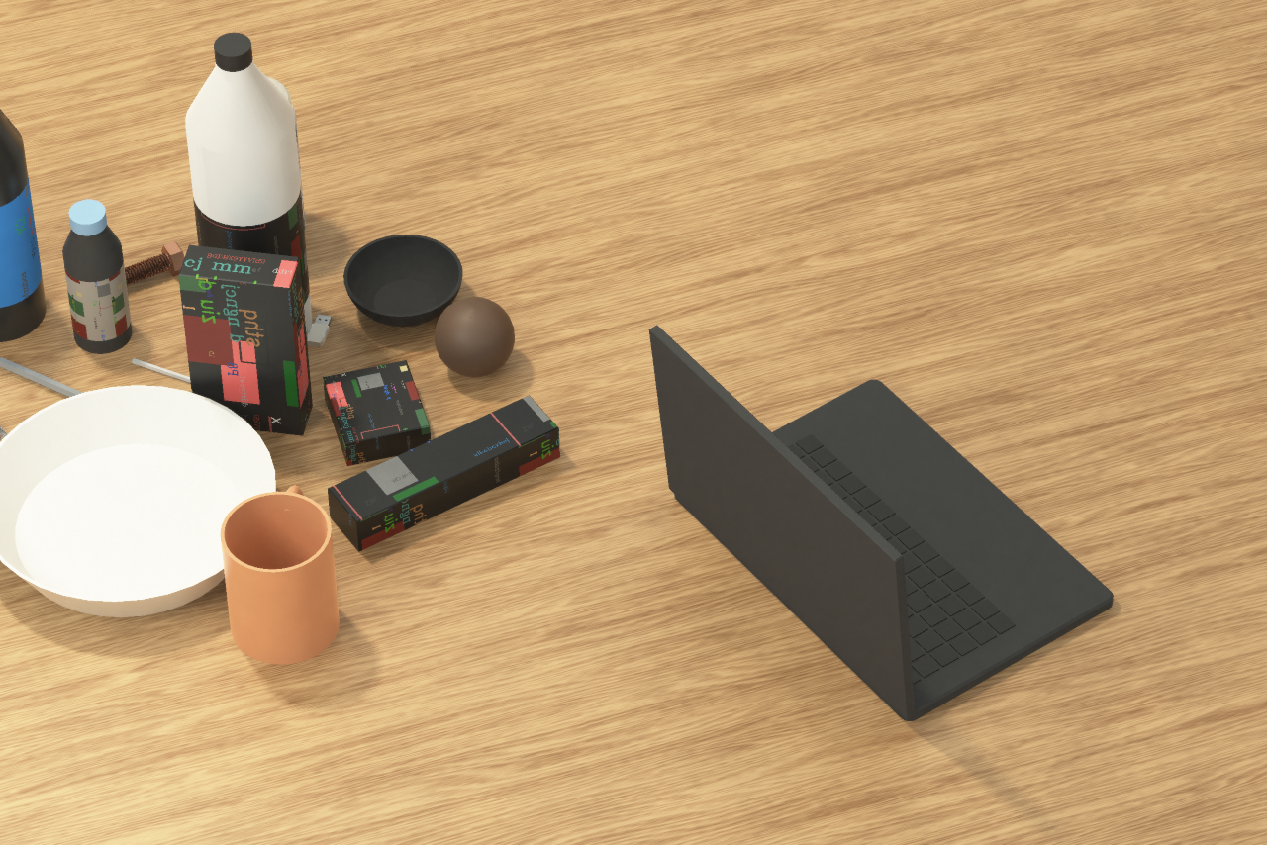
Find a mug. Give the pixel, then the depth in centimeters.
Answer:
[280, 577], 376.5 centimeters

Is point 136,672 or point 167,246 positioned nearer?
point 136,672

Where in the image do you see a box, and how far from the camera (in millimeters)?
(376,412), 3993 millimeters

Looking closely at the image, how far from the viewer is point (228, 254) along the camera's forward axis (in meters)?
3.919

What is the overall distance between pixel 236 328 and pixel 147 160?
0.366m

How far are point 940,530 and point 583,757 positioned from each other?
0.363 meters

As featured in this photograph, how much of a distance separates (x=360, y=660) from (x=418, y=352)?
1.135ft

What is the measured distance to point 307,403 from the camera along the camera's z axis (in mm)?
4014

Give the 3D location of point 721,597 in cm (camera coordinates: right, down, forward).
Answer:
(7.0, 13.9, 387.9)

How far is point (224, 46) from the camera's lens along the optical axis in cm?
388.4

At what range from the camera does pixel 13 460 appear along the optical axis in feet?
12.978

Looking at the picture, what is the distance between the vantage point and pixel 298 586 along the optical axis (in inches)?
148.73

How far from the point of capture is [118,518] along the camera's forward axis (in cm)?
394.5

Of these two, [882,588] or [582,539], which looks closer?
[882,588]

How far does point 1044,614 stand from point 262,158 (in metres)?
0.723

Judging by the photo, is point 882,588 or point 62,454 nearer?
point 882,588

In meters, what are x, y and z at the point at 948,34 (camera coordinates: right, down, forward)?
(0.281, -0.346, 4.354)

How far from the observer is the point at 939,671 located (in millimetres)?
3804

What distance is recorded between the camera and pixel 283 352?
394.6cm
